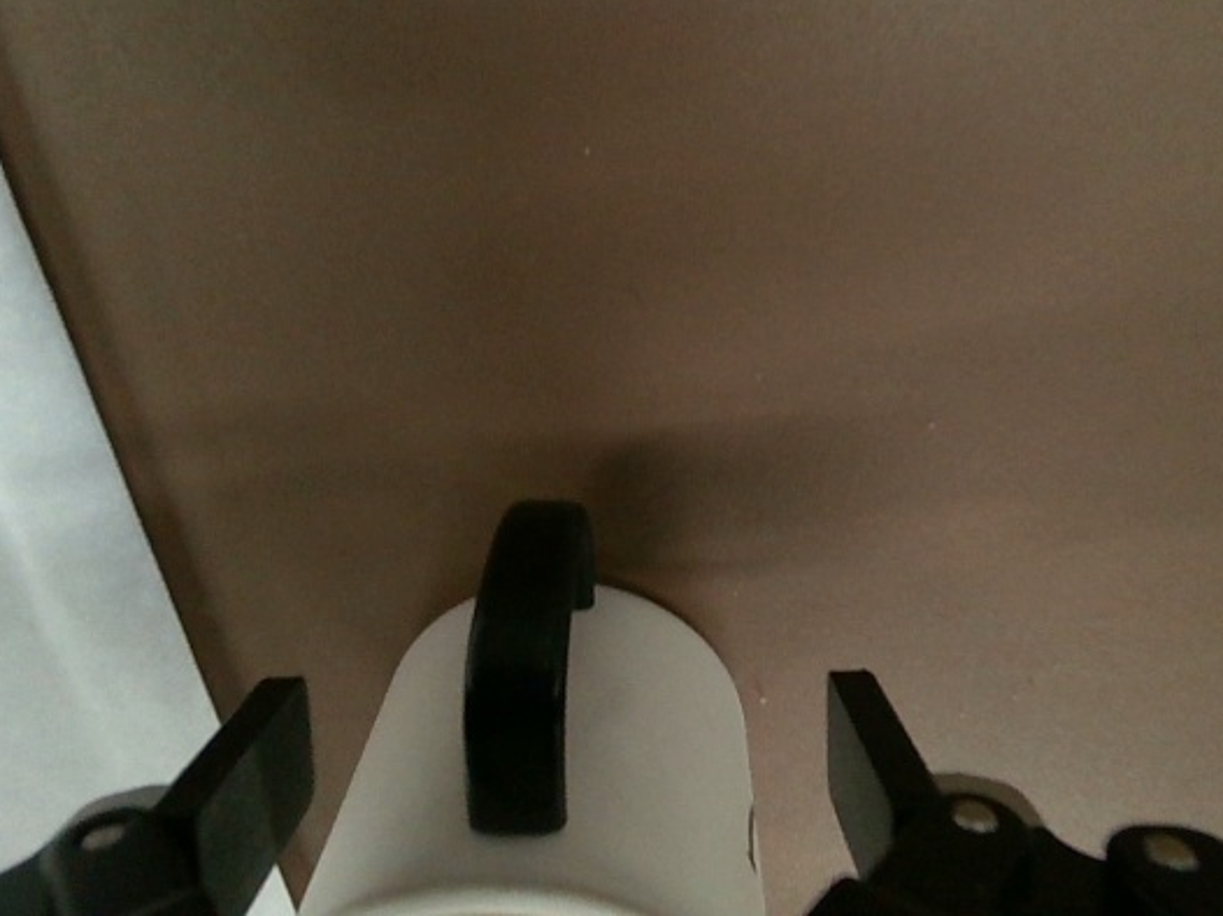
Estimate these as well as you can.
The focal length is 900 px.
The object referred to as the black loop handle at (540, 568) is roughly 2.3 inches long.
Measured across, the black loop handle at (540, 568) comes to 0.6 inches.
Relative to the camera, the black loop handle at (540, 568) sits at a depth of 6.2 inches.
